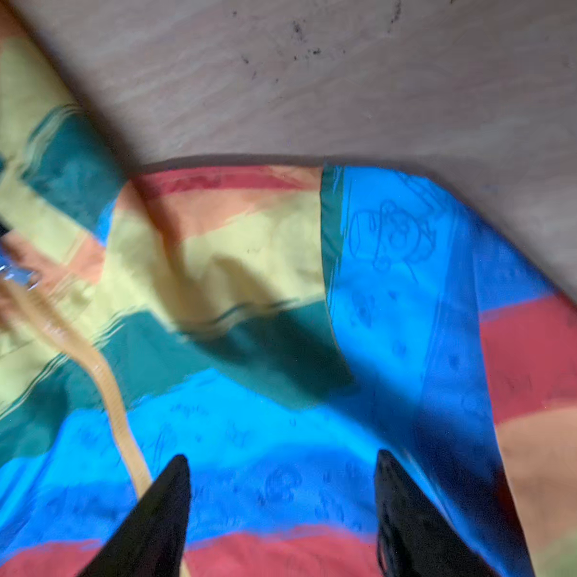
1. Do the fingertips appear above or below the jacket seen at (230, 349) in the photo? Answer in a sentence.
The fingertips appear below the jacket seen at (230, 349) in the photo.
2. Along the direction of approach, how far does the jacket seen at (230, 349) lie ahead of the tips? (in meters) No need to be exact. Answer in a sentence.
The gripper's remaining advance to be level with the jacket seen at (230, 349) is 0.08 meters.
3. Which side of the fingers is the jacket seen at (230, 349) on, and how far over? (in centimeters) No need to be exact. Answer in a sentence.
The sideways correction needed to align the end effector with the jacket seen at (230, 349) is 2 centimeters to the left.
